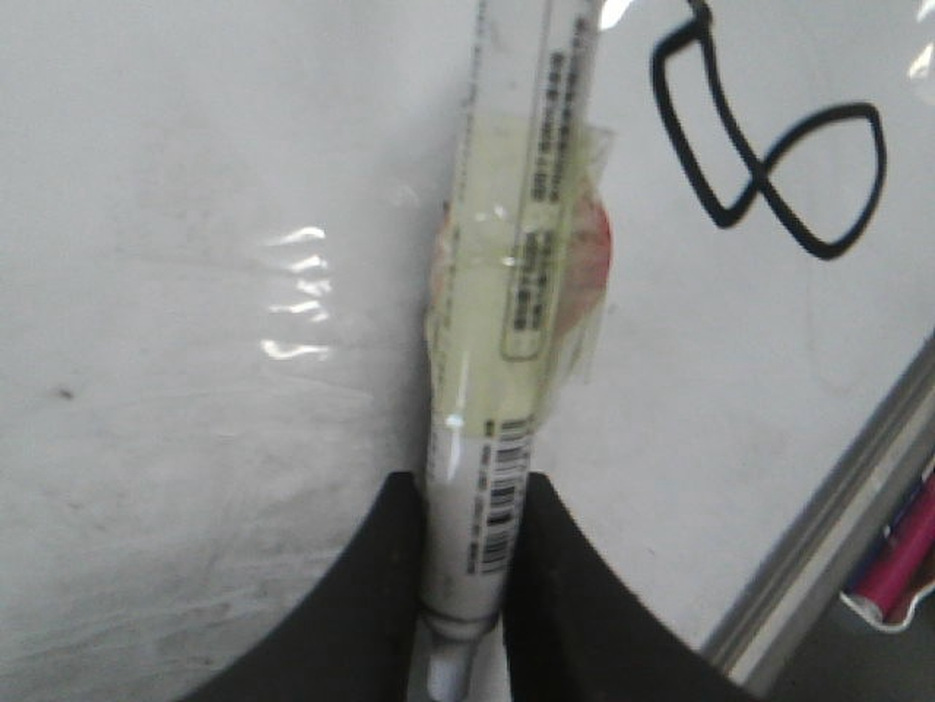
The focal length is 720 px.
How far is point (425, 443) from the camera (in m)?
0.127
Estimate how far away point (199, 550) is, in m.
0.113
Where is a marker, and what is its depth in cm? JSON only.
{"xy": [498, 347], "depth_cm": 9.0}
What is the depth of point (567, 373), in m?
0.112
